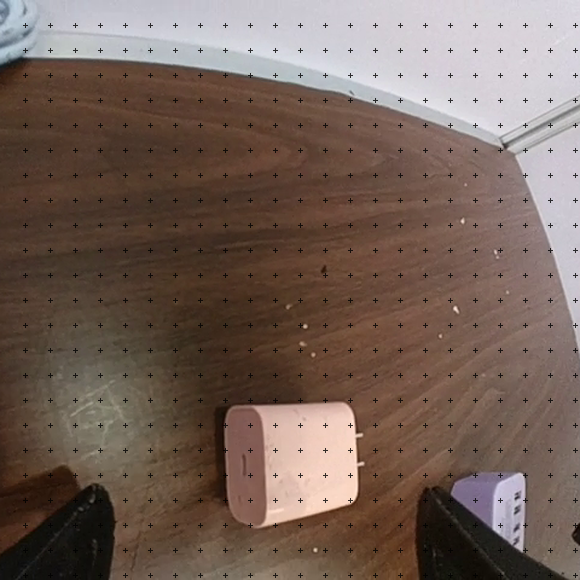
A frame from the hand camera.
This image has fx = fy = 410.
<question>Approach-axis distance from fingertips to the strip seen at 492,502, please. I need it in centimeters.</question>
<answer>Estimated 6.2 cm.</answer>
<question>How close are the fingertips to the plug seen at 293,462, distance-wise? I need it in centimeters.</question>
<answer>The gap is 3.5 cm.</answer>
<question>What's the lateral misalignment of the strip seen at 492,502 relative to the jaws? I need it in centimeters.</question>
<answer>Probably 13.0 cm right.</answer>
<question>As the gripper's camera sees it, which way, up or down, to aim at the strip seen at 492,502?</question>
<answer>Down, in the image.</answer>
